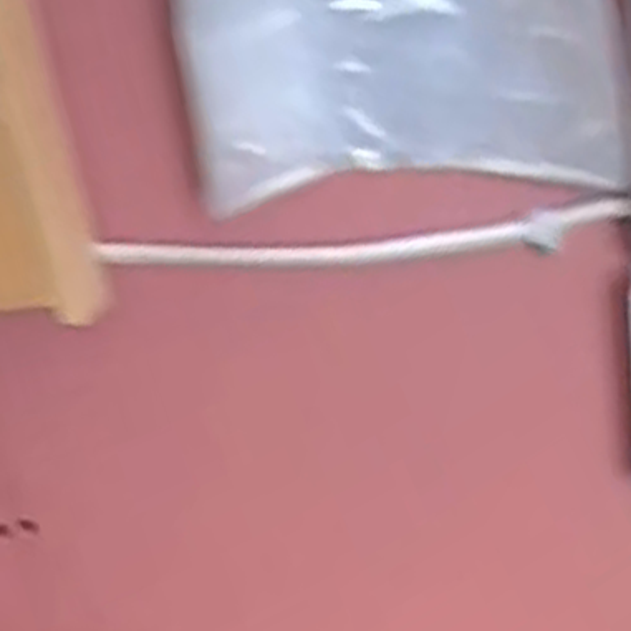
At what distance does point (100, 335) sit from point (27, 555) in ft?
0.50

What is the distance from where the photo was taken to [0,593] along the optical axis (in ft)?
2.01

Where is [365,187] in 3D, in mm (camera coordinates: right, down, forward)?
(18, -47, 467)

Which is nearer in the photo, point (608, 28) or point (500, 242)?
point (608, 28)

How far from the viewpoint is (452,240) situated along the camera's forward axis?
17.99 inches

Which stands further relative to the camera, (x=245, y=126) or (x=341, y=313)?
(x=341, y=313)

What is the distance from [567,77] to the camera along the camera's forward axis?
0.42m

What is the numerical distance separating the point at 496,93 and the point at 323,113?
0.06 m

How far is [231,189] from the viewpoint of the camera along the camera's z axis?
0.44 meters

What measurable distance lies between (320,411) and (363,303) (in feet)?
0.19

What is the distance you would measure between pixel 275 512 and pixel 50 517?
0.11 m

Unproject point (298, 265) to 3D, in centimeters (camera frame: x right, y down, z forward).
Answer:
(-0.6, -1.8, 46.7)

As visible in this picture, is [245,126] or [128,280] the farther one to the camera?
[128,280]

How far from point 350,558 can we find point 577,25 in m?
0.26

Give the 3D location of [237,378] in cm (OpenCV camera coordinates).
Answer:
(-3.0, 2.4, 49.6)

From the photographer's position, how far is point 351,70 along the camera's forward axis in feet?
1.44

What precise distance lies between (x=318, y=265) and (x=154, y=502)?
0.491 ft

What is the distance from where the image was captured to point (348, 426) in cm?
51.1

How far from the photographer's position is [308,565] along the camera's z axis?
0.56 meters

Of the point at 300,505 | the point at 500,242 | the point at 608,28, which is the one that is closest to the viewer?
the point at 608,28

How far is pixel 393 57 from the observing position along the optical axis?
0.44 metres

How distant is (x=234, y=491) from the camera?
1.768ft

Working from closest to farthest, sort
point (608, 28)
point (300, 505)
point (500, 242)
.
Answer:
point (608, 28) → point (500, 242) → point (300, 505)
